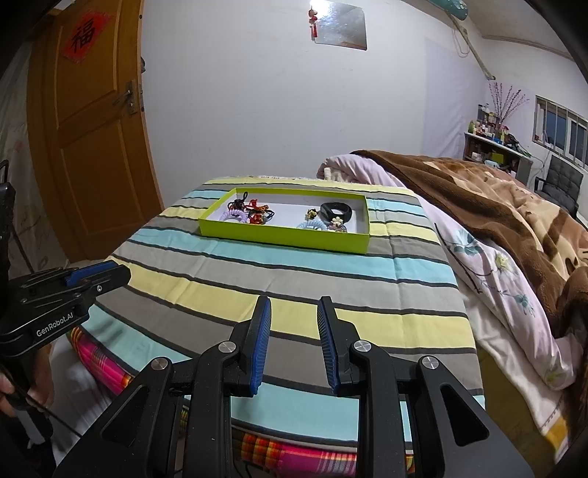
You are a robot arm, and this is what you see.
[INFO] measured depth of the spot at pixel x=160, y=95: 0.991 m
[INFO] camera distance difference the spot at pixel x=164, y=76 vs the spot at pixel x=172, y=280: 0.641 m
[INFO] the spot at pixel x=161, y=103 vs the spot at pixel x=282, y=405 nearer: The spot at pixel x=282, y=405
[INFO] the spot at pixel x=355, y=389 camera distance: 0.065 m
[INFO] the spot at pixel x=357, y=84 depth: 1.219 m
